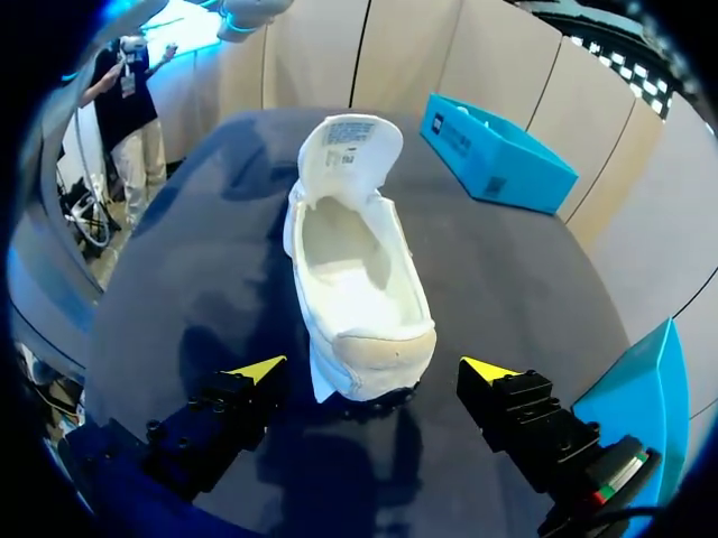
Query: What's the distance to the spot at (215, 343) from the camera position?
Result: Depth: 0.188 meters.
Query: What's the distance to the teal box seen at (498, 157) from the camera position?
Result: Depth: 0.349 meters.
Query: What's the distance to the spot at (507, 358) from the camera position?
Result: Depth: 0.232 meters.
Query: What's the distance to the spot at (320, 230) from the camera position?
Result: Depth: 0.250 meters.
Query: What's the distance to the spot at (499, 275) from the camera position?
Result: Depth: 0.310 meters.
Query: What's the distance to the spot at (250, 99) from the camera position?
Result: Depth: 1.268 meters.
